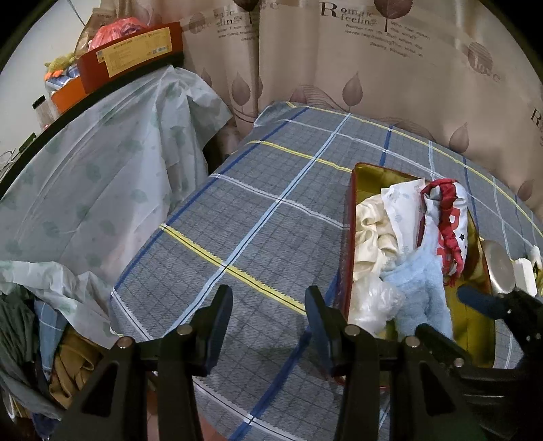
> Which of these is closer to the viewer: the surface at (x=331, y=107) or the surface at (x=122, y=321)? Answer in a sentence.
The nearer to the camera, of the surface at (x=331, y=107) and the surface at (x=122, y=321), is the surface at (x=122, y=321).
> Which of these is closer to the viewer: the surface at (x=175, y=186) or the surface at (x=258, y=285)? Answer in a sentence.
The nearer to the camera, of the surface at (x=175, y=186) and the surface at (x=258, y=285), is the surface at (x=258, y=285).
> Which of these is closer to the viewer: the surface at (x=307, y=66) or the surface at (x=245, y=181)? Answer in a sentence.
The nearer to the camera, of the surface at (x=307, y=66) and the surface at (x=245, y=181), is the surface at (x=245, y=181).
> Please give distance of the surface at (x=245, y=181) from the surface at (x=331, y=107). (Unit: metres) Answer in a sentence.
The direct distance between the surface at (x=245, y=181) and the surface at (x=331, y=107) works out to 0.359 m.
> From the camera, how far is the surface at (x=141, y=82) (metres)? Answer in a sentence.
Seen from the camera, the surface at (x=141, y=82) lies at a depth of 0.404 m.
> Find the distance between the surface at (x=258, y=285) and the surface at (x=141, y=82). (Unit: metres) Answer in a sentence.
The direct distance between the surface at (x=258, y=285) and the surface at (x=141, y=82) works out to 0.647 m.
